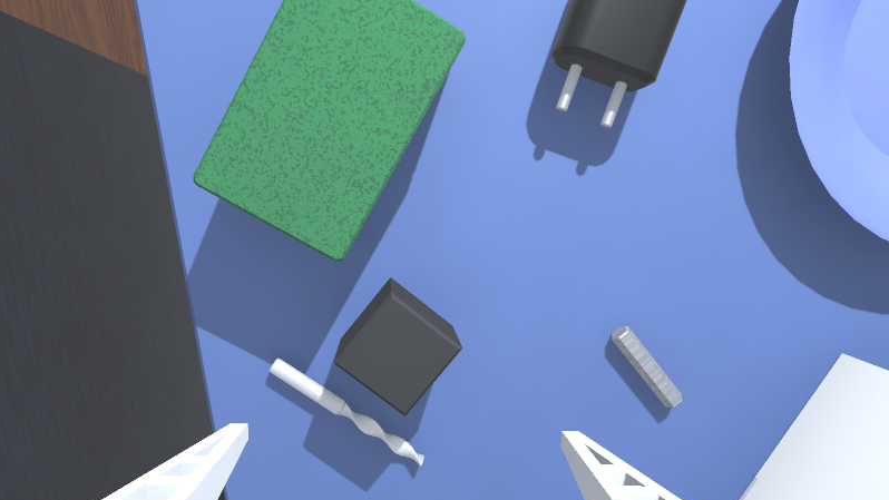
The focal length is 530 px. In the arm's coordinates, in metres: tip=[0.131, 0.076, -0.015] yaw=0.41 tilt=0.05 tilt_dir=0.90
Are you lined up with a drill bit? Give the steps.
Drill bit: pixel (341, 408)
Where the gripper would land: (401, 373)
Gap right in the image ≈ -0.023 m
Gap up in the image ≈ -0.026 m
Image right, in the arm's axes = (cos(yaw), sin(yaw)) = (cos(0.41), sin(0.41)) = (0.917, 0.399)
Image up, in the arm's axes = (-sin(yaw), cos(yaw)) = (-0.399, 0.917)
Move = gap right × image right + gap up × image up = -0.023 × (0.917, 0.399) + (-0.026) × (-0.399, 0.917) = (-0.011, -0.033) m
Target = tip + move = (0.131, 0.076) + (-0.011, -0.033) = (0.120, 0.043) m
Distance to move = √((-0.011)² + (-0.033)²) = 0.035 m
Lined up (within 0.02 m)? 0.035 ≥ 0.02, so no
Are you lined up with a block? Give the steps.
Block: pixel (398, 346)
Where the gripper would land: (401, 373)
Gap right in the image ≈ -0.001 m
Gap up in the image ≈ 0.010 m
Image right, in the arm's axes = (cos(yaw), sin(yaw)) = (cos(0.41), sin(0.41)) = (0.917, 0.399)
Image up, in the arm's axes = (-sin(yaw), cos(yaw)) = (-0.399, 0.917)
Move = gap right × image right + gap up × image up = -0.001 × (0.917, 0.399) + 0.010 × (-0.399, 0.917) = (-0.005, 0.009) m
Target = tip + move = (0.131, 0.076) + (-0.005, 0.009) = (0.126, 0.085) m
Distance to move = √((-0.005)² + 0.009²) = 0.010 m
Lined up (within 0.02 m)? 0.010 < 0.02, so yes
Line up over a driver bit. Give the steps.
Driver bit: pixel (646, 366)
Where the gripper would land: (401, 373)
Gap right in the image ≈ 0.108 m
Gap up in the image ≈ -0.005 m
Image right, in the arm's axes = (cos(yaw), sin(yaw)) = (cos(0.41), sin(0.41)) = (0.917, 0.399)
Image up, in the arm's axes = (-sin(yaw), cos(yaw)) = (-0.399, 0.917)
Move = gap right × image right + gap up × image up = 0.108 × (0.917, 0.399) + (-0.005) × (-0.399, 0.917) = (0.101, 0.039) m
Target = tip + move = (0.131, 0.076) + (0.101, 0.039) = (0.232, 0.115) m
Distance to move = √(0.101² + 0.039²) = 0.108 m
Lined up before moving (within 0.02 m)? 0.108 ≥ 0.02, so no
